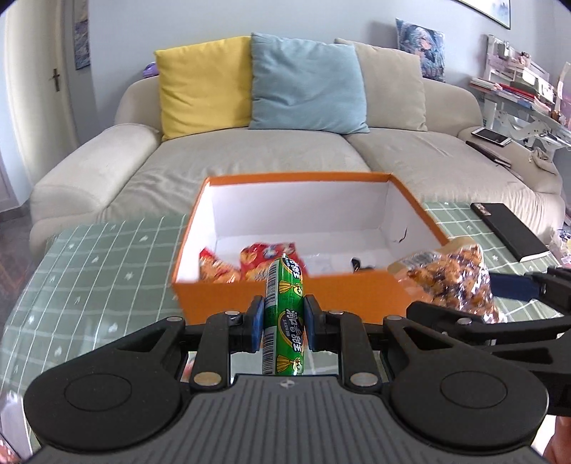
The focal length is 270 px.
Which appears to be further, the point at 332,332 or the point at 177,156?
the point at 177,156

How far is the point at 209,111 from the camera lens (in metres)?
0.890

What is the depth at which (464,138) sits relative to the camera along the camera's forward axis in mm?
1063

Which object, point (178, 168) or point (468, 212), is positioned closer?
point (468, 212)

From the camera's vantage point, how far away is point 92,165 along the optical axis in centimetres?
60.6

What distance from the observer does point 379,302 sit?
24.5 cm

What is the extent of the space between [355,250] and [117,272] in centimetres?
38.9

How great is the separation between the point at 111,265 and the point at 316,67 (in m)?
0.903

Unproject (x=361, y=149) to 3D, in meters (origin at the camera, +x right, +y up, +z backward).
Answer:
(0.242, 0.284, -0.798)

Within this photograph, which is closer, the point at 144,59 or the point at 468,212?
the point at 468,212

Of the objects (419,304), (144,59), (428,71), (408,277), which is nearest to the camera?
(419,304)

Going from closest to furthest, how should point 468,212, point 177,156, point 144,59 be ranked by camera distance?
point 468,212 → point 177,156 → point 144,59

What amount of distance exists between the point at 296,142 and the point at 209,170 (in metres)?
0.293

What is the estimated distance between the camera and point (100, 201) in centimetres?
56.6

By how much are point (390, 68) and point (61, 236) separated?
128.1cm

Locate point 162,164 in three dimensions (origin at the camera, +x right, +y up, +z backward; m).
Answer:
(-0.357, 0.215, -0.690)

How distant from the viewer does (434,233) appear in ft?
0.945

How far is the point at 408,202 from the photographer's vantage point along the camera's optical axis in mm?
349

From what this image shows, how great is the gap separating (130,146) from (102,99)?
0.678m

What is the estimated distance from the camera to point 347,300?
236 millimetres

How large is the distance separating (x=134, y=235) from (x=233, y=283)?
343 mm

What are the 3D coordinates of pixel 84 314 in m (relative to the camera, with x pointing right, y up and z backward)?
(-0.298, -0.113, -0.297)

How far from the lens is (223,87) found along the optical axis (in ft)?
2.840
